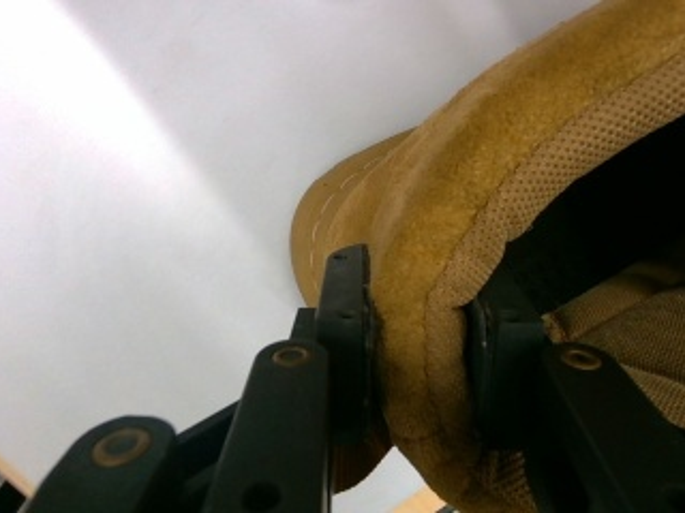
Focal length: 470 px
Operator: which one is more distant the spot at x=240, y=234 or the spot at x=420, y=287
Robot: spot at x=240, y=234
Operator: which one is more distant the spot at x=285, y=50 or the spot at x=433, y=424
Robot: spot at x=285, y=50
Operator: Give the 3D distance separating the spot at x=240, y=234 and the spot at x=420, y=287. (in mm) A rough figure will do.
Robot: 143
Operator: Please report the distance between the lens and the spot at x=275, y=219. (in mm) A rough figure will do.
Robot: 209
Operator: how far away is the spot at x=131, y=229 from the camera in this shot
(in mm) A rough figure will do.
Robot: 207
